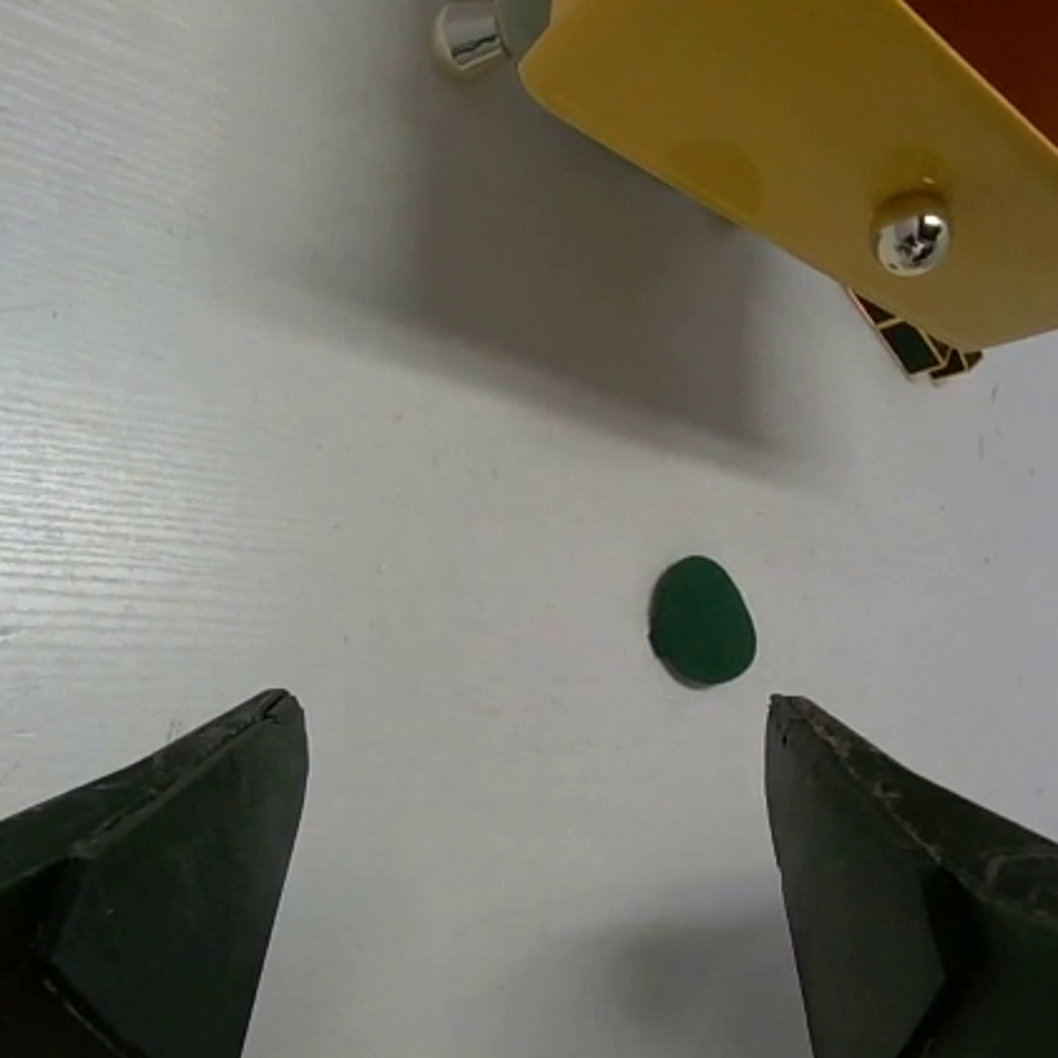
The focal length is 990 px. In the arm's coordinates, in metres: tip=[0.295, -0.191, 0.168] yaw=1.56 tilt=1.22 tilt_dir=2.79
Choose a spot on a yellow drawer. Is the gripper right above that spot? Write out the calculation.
Yellow drawer: pixel (800, 111)
Where the gripper would land: (161, 752)
Gap right in the picture ≈ 0.089 m
Gap up in the picture ≈ 0.154 m
Picture right, in the arm's axes = (cos(yaw), sin(yaw)) = (cos(1.56), sin(1.56)) = (0.011, 1.000)
Picture up, in the arm's axes = (-sin(yaw), cos(yaw)) = (-1.000, 0.011)
Move = gap right × picture right + gap up × picture up = 0.089 × (0.011, 1.000) + 0.154 × (-1.000, 0.011) = (-0.153, 0.091) m
Target = tip + move = (0.295, -0.191) + (-0.153, 0.091) = (0.142, -0.100) m
Length of the move = √((-0.153)² + 0.091²) = 0.178 m
Lined up (within 0.02 m)? 0.178 ≥ 0.02, so no
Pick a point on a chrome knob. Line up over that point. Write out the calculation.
Chrome knob: pixel (913, 232)
Where the gripper would land: (161, 752)
Gap right in the picture ≈ 0.140 m
Gap up in the picture ≈ 0.142 m
Picture right, in the arm's axes = (cos(yaw), sin(yaw)) = (cos(1.56), sin(1.56)) = (0.011, 1.000)
Picture up, in the arm's axes = (-sin(yaw), cos(yaw)) = (-1.000, 0.011)
Move = gap right × picture right + gap up × picture up = 0.140 × (0.011, 1.000) + 0.142 × (-1.000, 0.011) = (-0.140, 0.142) m
Target = tip + move = (0.295, -0.191) + (-0.140, 0.142) = (0.155, -0.049) m
Length of the move = √((-0.140)² + 0.142²) = 0.199 m
Lined up before moving (within 0.02 m)? 0.199 ≥ 0.02, so no
